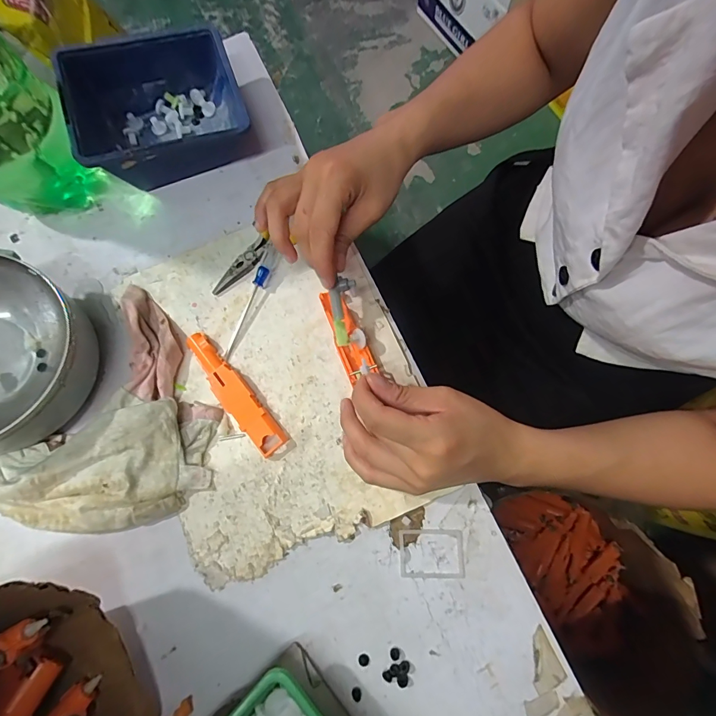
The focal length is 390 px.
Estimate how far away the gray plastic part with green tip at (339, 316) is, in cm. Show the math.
Edge pixels: (344, 277), (338, 346)
True size ≈ 5.3 cm
Apparent size = √((344 - 338)² + (346 - 277)²) = 69 px
Distance = focal length · true size / apparent size = 390 · 5.3 / 69 = 30.0 cm
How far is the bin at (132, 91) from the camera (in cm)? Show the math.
Edge pixels: (66, 128), (239, 90)
True size ≈ 16.1 cm
Apparent size = √((239 - 66)² + (128 - 90)²) = 177 px
Distance = focal length · true size / apparent size = 390 · 16.1 / 177 = 35.5 cm
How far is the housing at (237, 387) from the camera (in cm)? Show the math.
Edge pixels: (188, 337), (277, 450)
True size ≈ 11.6 cm
Apparent size = √((277 - 188)² + (450 - 337)²) = 144 px
Distance = focal length · true size / apparent size = 390 · 11.6 / 144 = 31.4 cm
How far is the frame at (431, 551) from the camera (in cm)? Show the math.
Edge pixels: (399, 554), (463, 554)
True size ≈ 4.6 cm
Apparent size = 463 - 399 = 64 px
Distance = focal length · true size / apparent size = 390 · 4.6 / 64 = 28.0 cm
